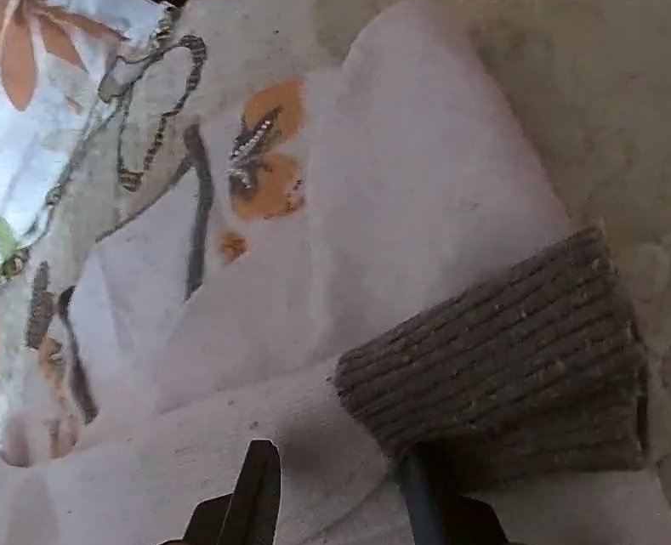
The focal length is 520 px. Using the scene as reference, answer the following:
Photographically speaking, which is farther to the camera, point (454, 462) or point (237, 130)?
point (237, 130)

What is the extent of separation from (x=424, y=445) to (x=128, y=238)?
0.619 ft

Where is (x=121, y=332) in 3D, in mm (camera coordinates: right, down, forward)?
(-103, 27, 236)

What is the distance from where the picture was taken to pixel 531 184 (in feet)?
0.38

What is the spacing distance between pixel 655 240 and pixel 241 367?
128mm

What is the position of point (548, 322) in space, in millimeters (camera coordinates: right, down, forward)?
(40, 9, 93)

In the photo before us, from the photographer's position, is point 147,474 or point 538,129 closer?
point 538,129

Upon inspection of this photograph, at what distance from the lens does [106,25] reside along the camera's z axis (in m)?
0.35

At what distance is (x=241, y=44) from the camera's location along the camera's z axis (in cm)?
25.6

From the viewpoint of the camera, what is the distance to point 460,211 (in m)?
0.12

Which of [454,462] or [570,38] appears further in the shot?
[570,38]

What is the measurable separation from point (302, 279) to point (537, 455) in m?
0.09

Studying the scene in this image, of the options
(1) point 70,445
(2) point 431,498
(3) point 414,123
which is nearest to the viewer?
(2) point 431,498

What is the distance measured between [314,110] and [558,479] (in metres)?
0.15

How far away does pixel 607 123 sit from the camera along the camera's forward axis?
12.5 cm

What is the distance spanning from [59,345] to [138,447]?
0.17 m

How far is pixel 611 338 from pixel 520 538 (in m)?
0.05

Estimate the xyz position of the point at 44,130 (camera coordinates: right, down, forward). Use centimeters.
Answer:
(-23.2, -11.8, 36.1)

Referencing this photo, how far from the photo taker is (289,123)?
0.657 ft

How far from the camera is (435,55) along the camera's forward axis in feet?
0.43

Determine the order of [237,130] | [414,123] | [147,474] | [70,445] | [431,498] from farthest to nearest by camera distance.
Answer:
[70,445]
[237,130]
[147,474]
[414,123]
[431,498]

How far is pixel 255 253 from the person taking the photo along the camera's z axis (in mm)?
184

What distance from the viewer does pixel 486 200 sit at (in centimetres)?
11.7
